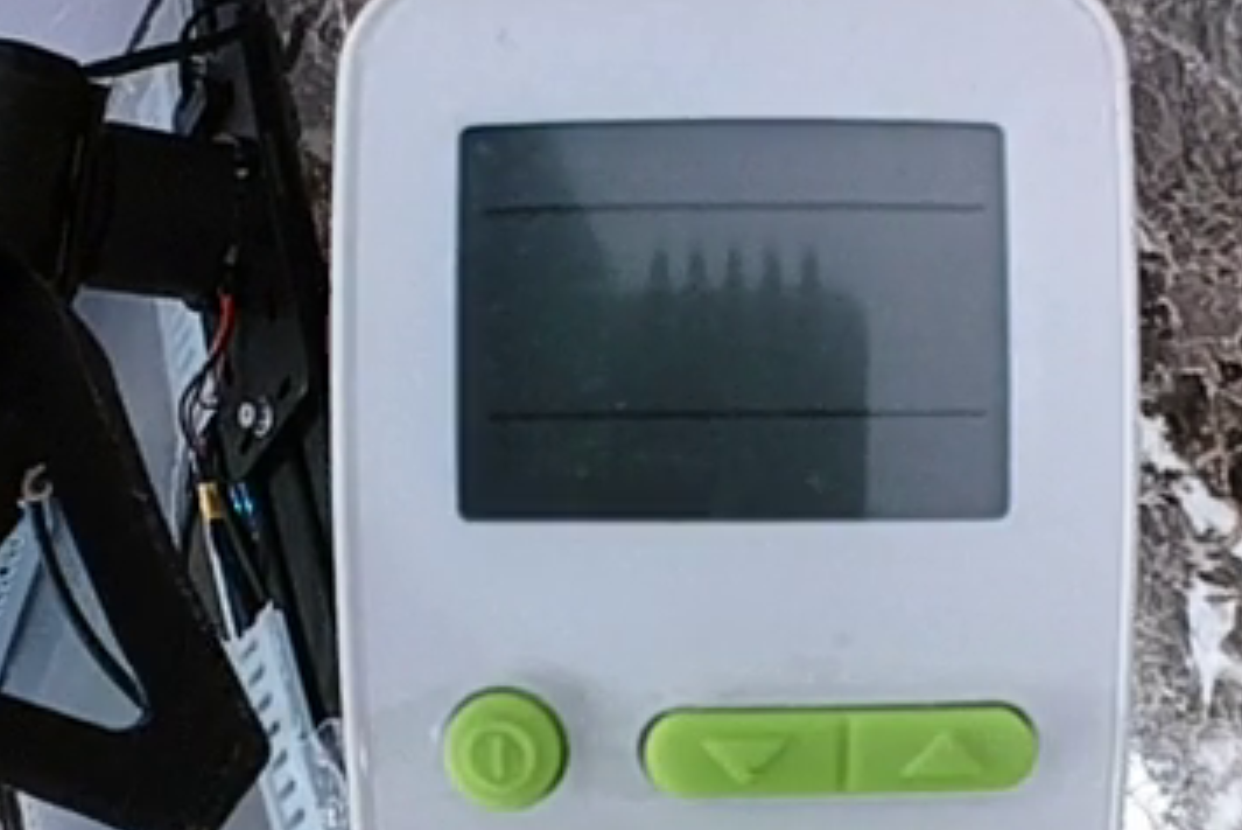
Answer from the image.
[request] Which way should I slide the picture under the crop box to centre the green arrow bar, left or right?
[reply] left
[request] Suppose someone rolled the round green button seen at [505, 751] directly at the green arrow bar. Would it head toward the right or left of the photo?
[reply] right
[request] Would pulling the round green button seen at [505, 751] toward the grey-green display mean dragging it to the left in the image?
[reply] no
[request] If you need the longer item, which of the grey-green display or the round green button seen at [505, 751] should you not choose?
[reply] the round green button
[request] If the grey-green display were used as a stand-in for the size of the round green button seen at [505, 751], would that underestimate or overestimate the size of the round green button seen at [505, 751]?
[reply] overestimate
